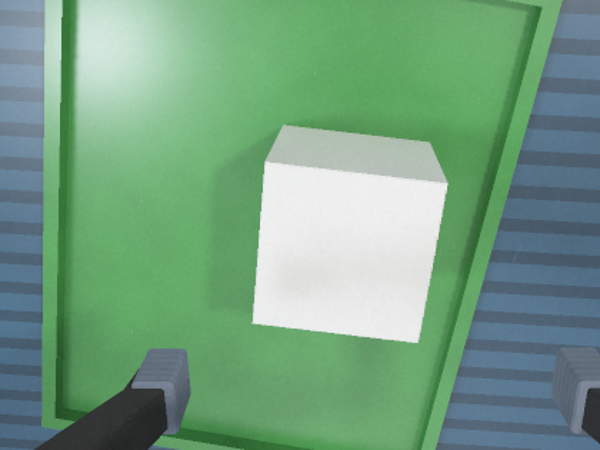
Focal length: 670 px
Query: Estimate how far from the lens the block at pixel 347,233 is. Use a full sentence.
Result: From the lens, the block at pixel 347,233 is about 20.4 centimetres away.
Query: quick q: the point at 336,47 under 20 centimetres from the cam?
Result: Nope
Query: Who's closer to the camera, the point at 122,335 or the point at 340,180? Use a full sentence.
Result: Out of the point at 122,335 and the point at 340,180, closest to the camera is the point at 340,180.
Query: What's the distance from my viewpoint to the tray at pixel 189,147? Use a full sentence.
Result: The tray at pixel 189,147 appears at a camera distance of 25.5 centimetres.
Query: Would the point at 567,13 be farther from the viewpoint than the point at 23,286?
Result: Nope
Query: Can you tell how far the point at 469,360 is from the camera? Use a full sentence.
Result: The estimated depth of the point at 469,360 from the camera is 28.0 centimetres.
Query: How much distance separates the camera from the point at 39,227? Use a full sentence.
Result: From where the picture was taken, the point at 39,227 is about 27.5 centimetres away.
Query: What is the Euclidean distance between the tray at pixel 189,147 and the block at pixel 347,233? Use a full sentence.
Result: The distance separating the tray at pixel 189,147 and the block at pixel 347,233 is roughly 8.3 centimetres.
